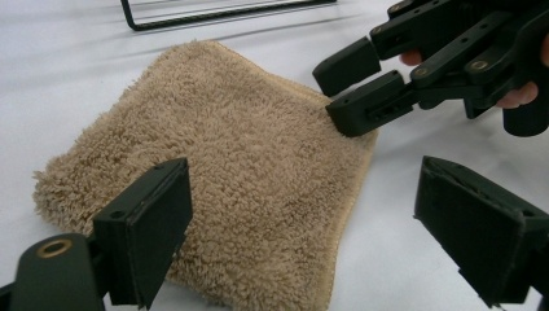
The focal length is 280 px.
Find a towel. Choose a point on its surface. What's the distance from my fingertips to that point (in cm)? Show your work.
Where the fingertips would meet: at (298, 174), depth: about 11.4 cm
Towel: at (220, 175), depth: about 12.2 cm
Ahead = object depth - fingertip depth = 12.2 - 11.4 = 0.8 cm
Right of the fingertips: about -3.3 cm
Down from the fingertips: about 0.1 cm
Total distance = sqrt(ahead^2 + right^2 + down^2) = sqrt(0.8^2 + (-3.3)^2 + 0.1^2) = 3.4 cm
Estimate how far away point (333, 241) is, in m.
0.117
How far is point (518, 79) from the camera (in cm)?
12.2
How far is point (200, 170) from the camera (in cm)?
12.1
